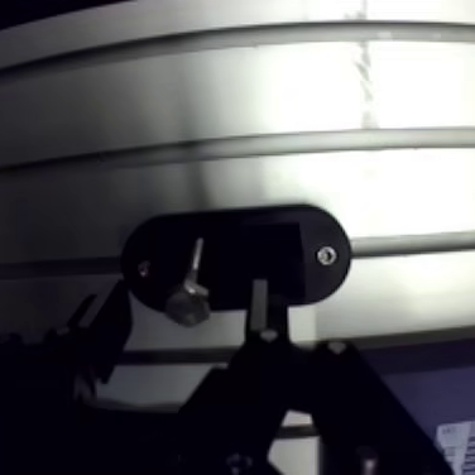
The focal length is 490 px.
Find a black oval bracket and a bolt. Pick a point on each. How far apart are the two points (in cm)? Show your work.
Black oval bracket: pixel (281, 244), depth ≈ 19.8 cm
Bolt: pixel (327, 257), depth ≈ 21.3 cm
Difference in the image plane ≈ 2.1 cm
Depth difference = 21.3 − 19.8 = 1.5 cm
Straight-line distance = √(difference in the image plane² + depth difference²) = √(2.1² + 1.5²) = 2.6 cm
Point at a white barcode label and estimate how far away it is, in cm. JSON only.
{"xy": [462, 437], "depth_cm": 24.3}
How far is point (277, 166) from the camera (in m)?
0.213
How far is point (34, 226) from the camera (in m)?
0.221
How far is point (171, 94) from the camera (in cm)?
20.5
